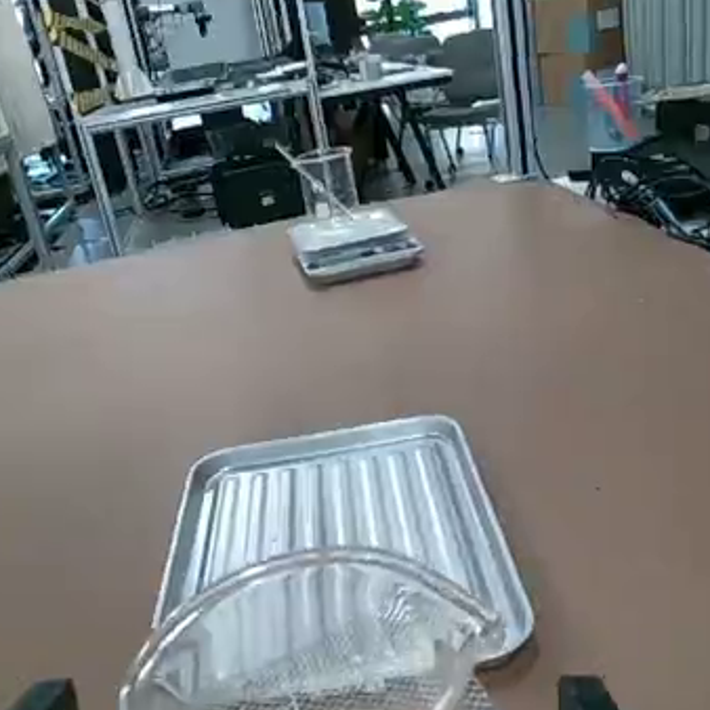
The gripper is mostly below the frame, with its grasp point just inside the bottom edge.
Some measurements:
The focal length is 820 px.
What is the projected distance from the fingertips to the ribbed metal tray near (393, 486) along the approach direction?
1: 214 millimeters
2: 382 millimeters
2
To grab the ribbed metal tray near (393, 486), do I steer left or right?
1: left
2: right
2
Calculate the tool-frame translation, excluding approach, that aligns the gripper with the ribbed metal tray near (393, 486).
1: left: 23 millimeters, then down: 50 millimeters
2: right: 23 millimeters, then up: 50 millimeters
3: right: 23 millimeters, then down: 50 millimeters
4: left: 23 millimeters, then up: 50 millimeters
3
